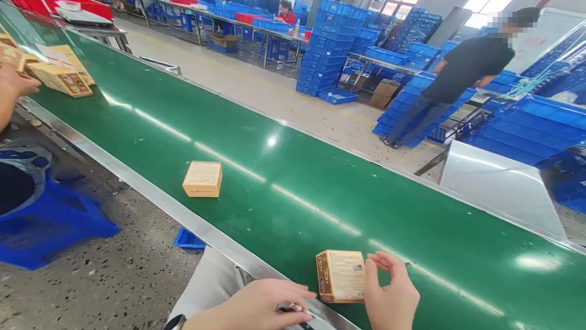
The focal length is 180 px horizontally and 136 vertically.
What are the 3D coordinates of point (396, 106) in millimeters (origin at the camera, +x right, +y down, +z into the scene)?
(1158, -851, 2243)

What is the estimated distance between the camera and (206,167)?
461 mm

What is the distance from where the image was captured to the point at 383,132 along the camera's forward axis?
236.5cm

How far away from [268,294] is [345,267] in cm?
16.5

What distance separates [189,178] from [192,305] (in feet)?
1.291

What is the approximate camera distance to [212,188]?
0.430 m

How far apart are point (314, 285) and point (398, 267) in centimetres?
16.8

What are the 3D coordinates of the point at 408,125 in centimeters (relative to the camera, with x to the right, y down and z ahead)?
(123.2, -54.3, 211.2)

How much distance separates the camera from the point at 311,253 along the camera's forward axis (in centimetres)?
38.0

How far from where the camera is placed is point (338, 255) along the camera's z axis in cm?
32.8

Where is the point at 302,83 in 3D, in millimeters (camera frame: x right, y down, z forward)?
(135, -1609, 3031)

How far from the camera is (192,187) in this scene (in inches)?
16.50

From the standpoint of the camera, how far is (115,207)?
3.604 feet

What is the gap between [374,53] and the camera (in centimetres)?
286.4

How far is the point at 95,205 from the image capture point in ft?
3.432
